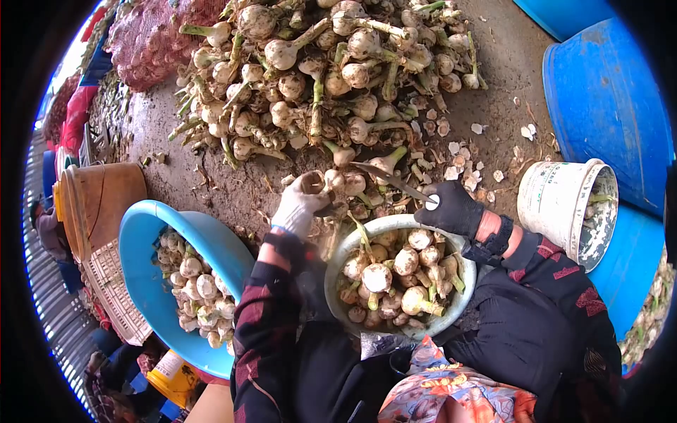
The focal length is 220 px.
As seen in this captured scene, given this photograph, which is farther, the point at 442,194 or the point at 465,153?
the point at 465,153

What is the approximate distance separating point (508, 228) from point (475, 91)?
377 mm

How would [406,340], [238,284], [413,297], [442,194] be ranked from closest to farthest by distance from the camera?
[442,194] < [238,284] < [413,297] < [406,340]

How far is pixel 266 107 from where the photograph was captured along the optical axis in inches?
14.74

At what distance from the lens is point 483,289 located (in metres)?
0.348

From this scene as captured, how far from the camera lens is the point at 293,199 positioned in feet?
1.169

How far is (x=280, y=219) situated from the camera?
1.129ft

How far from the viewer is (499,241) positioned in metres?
0.253

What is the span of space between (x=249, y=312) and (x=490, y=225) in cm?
36.9

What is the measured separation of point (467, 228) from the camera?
0.270 m

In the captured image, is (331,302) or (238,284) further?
(331,302)

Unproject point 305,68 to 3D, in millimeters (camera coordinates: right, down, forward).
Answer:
(-74, -228, 274)

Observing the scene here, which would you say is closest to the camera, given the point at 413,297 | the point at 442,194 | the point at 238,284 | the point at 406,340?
the point at 442,194

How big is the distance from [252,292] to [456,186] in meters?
0.336

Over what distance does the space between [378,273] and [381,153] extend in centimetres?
25.7

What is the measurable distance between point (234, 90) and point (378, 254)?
42.7 centimetres

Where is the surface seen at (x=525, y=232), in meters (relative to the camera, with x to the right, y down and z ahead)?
(0.253, 0.027, 0.241)

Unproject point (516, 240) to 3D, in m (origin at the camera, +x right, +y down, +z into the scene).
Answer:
(0.232, 0.036, 0.240)

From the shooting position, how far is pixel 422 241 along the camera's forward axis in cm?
40.8

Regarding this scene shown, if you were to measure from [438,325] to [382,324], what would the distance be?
14.1 cm

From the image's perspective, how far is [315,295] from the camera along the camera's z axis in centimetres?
48.8

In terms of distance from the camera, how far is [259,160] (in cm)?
47.0

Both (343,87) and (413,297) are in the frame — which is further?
(413,297)
